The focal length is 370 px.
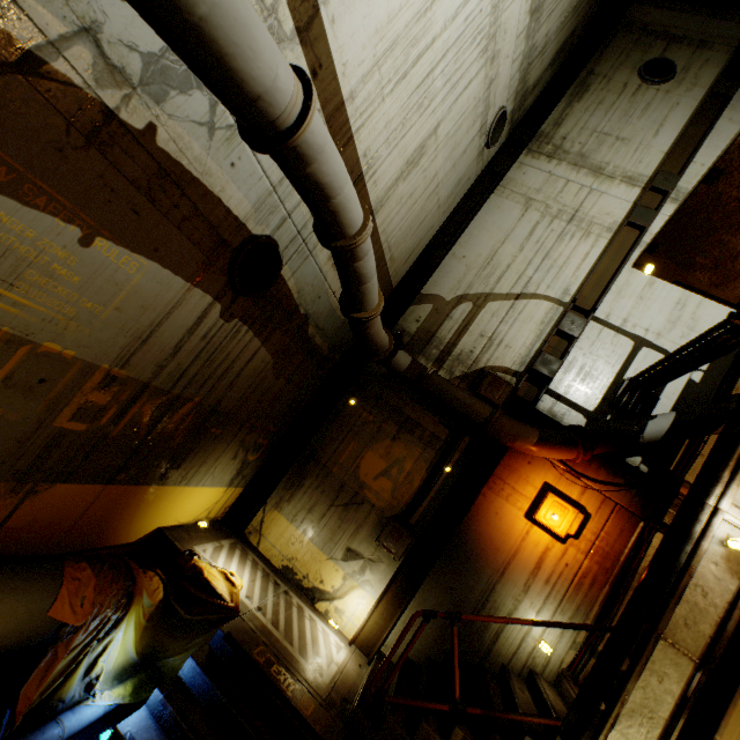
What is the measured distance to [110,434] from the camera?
4.27 meters

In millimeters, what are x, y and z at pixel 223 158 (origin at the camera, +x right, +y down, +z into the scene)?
(-1433, -2067, 3625)

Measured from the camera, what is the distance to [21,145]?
2453 millimetres

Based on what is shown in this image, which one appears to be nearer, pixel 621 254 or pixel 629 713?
pixel 629 713

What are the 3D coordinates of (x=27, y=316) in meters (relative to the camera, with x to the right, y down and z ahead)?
(-2.77, -0.43, 2.99)

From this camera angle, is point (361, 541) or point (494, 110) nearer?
point (361, 541)

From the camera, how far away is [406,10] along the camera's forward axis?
4496mm

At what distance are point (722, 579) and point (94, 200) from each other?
7064 millimetres

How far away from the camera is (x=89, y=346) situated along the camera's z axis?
3.54 metres

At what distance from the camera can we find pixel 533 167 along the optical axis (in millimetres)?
9109

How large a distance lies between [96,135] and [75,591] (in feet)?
13.3

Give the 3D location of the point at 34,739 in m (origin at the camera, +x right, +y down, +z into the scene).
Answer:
(-3.11, 3.42, 3.43)

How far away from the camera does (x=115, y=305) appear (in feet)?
11.6

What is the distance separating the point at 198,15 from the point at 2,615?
436cm

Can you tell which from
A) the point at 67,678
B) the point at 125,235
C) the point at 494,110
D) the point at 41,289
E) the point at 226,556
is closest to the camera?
the point at 41,289

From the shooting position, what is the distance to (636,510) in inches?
256

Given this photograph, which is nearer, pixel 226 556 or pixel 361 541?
pixel 226 556

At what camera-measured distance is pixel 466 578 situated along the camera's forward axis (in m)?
6.69

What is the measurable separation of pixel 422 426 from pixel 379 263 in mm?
3428

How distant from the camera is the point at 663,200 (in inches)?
313

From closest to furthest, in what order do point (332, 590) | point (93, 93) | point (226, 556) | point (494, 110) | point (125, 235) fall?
point (93, 93) → point (125, 235) → point (226, 556) → point (332, 590) → point (494, 110)

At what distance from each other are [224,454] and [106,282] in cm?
388

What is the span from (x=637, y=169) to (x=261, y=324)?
9.26 metres
